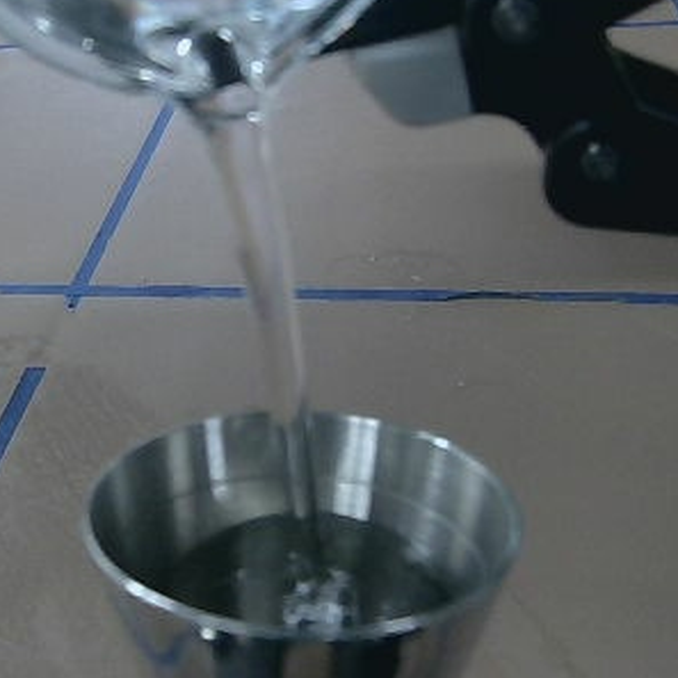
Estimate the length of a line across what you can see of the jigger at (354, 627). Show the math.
Actual size ≈ 4.2 cm
Edge pixels: (128, 627), (480, 627)
Size in pixels = 480 − 128 = 352 px
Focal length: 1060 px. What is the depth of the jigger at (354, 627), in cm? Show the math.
Depth = focal length × actual size ÷ size in pixels = 1060 × 4.2 ÷ 352 = 12.6 cm
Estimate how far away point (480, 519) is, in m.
0.144
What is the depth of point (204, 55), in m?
0.130
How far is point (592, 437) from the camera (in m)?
0.457
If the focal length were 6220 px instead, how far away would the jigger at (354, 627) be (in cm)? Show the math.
Depth = focal length × actual size ÷ size in pixels = 6220 × 4.2 ÷ 352 = 74.2 cm
